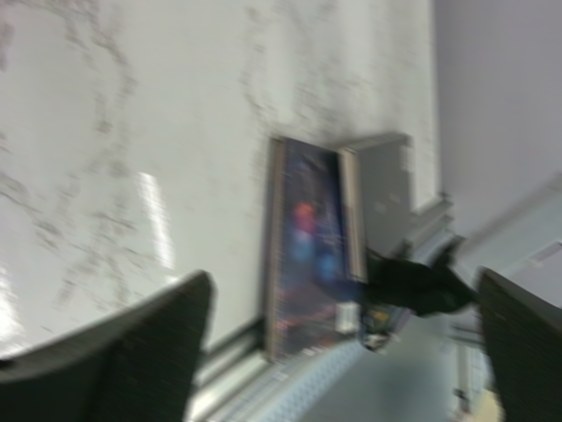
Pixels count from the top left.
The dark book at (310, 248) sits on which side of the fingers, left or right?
Left
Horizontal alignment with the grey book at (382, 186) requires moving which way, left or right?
Right
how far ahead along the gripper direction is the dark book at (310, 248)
194 millimeters
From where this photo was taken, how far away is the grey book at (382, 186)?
570 millimeters
